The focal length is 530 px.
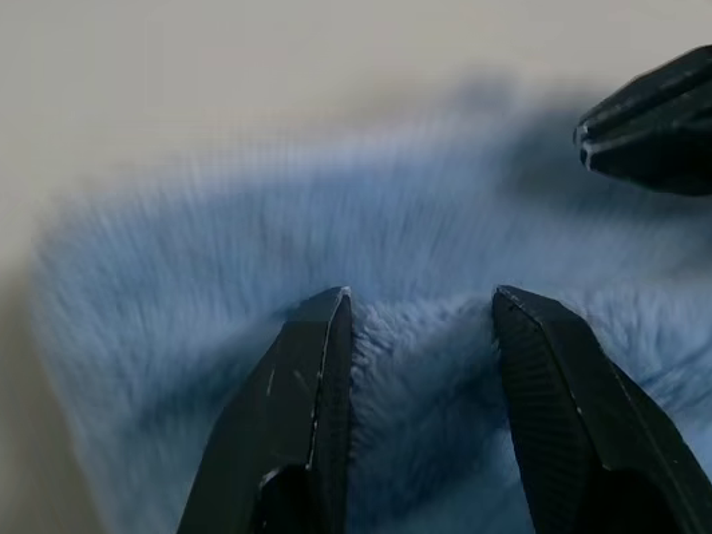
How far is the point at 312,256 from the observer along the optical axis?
113 mm

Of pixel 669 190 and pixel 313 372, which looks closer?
pixel 313 372

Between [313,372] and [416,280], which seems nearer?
[313,372]

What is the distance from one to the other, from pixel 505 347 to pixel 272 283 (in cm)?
4.7

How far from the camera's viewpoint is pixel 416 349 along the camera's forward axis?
0.096 meters

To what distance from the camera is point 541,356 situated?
0.075 meters

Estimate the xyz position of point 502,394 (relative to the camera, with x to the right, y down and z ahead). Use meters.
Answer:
(0.026, 0.022, 0.092)

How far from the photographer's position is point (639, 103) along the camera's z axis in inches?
5.06

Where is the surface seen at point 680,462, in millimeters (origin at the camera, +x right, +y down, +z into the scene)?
(38, 23, 61)

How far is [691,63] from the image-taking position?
0.130 metres

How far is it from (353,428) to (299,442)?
0.092ft

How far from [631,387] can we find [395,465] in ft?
0.133

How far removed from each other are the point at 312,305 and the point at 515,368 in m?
0.034

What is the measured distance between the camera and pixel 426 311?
0.101 metres

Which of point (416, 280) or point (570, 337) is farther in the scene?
point (416, 280)

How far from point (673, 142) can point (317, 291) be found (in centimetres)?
9.2

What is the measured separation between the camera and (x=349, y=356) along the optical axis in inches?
3.34

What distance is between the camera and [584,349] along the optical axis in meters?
0.072

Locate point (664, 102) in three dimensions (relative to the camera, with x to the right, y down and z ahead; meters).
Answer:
(0.077, -0.041, 0.127)

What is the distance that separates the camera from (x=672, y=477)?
59mm
